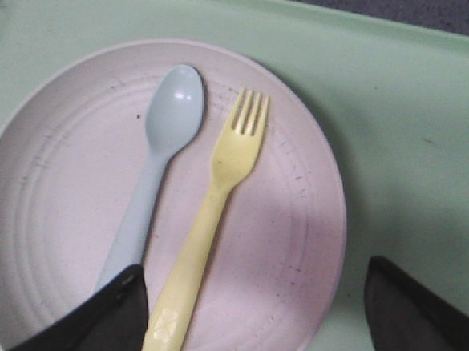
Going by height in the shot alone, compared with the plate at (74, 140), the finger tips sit lower.
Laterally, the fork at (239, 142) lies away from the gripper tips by 12 mm left.
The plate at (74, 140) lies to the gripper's left.
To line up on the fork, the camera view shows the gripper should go up.
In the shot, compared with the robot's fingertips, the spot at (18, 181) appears higher.
